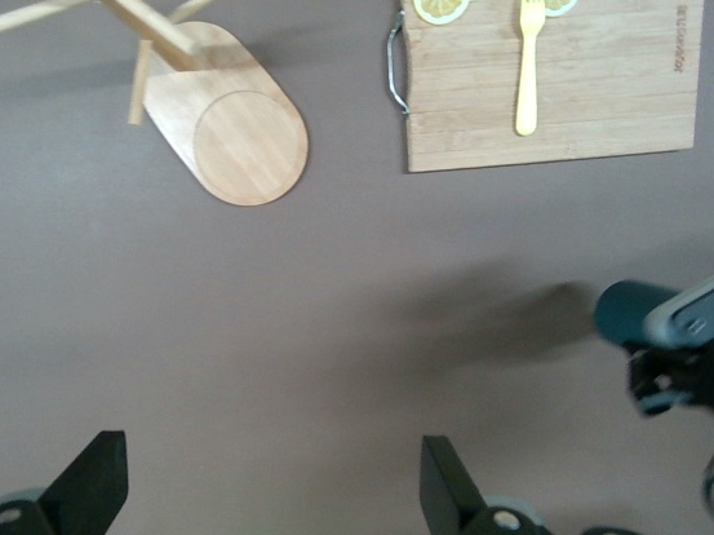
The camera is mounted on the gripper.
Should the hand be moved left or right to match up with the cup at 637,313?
right
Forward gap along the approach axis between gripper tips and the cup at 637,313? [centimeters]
27.6 centimeters
